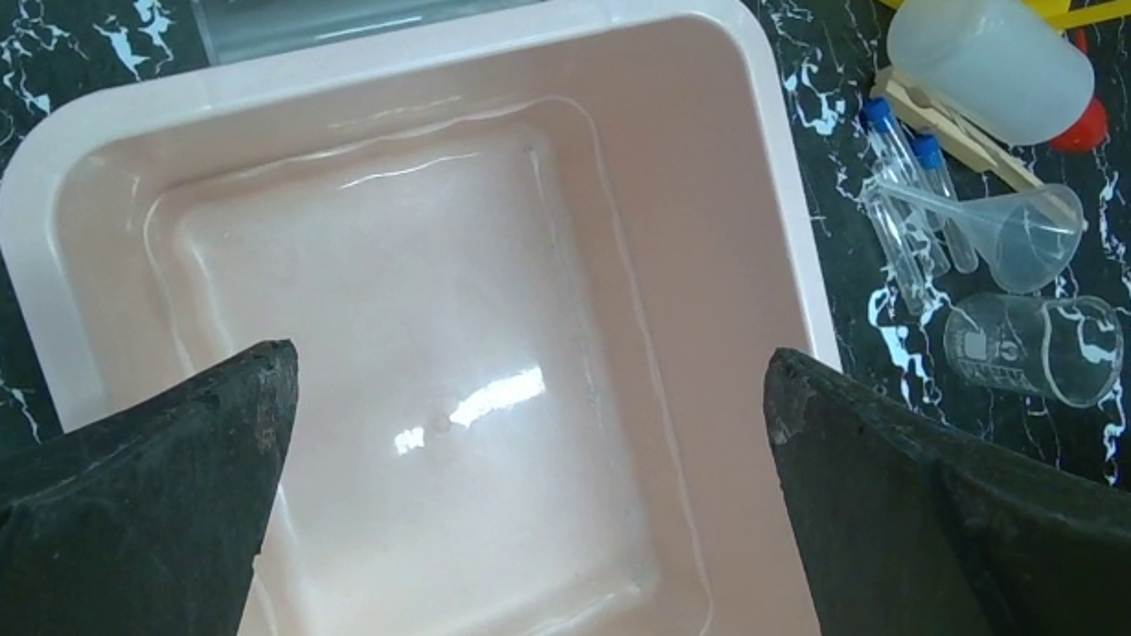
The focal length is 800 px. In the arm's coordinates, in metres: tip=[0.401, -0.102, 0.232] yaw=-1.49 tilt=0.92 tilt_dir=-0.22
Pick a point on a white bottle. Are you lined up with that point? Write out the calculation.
White bottle: pixel (979, 50)
Where the gripper would land if it went straight down: (360, 300)
Gap right in the picture ≈ 0.289 m
Gap up in the picture ≈ 0.120 m
Picture right, in the arm's axes = (cos(yaw), sin(yaw)) = (cos(-1.49), sin(-1.49)) = (0.081, -0.997)
Picture up, in the arm's axes = (-sin(yaw), cos(yaw)) = (0.997, 0.081)
Move = gap right · picture right + gap up · picture up = 0.289 · (0.081, -0.997) + 0.120 · (0.997, 0.081) = (0.143, -0.278) m
Target = tip + move = (0.401, -0.102) + (0.143, -0.278) = (0.544, -0.380) m
Distance to move = √(0.143² + (-0.278)²) = 0.313 m
Lined up (within 0.02 m)? 0.313 ≥ 0.02, so no
